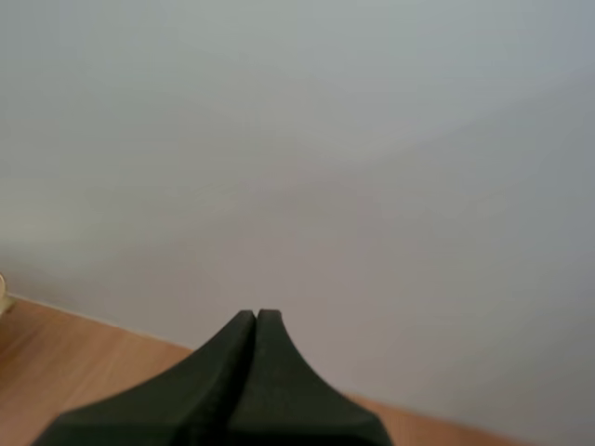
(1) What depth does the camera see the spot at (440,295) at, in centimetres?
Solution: About 40.9 cm.
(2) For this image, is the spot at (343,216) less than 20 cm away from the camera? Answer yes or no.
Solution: No.
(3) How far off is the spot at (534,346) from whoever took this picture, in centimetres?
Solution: About 42.2 cm.
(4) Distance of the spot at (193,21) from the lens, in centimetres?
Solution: About 31.6 cm.
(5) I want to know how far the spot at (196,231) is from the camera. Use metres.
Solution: About 0.418 m.
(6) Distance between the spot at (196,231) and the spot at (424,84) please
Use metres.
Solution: About 0.283 m.
